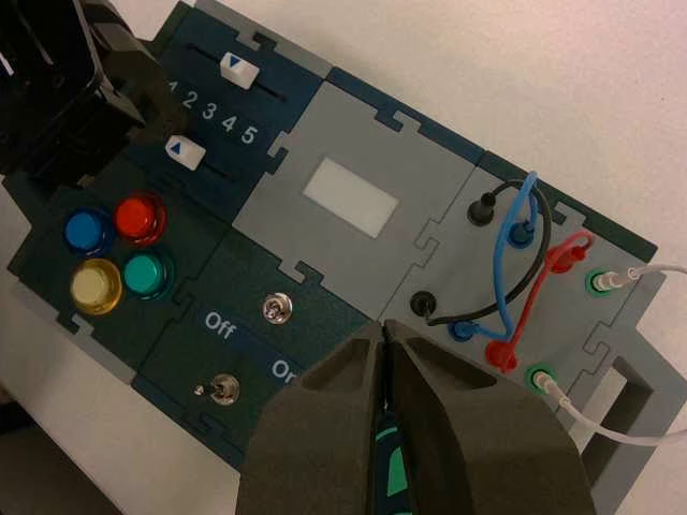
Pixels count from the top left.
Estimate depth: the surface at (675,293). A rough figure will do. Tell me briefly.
The camera is separated from the surface at (675,293) by 30 cm.
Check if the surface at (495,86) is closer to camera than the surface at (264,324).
No.
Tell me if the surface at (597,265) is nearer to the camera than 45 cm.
Yes.
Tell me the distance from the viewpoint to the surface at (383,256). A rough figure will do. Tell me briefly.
Relative to the camera, the surface at (383,256) sits at a depth of 24 cm.
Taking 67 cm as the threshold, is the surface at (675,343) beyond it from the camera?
No.
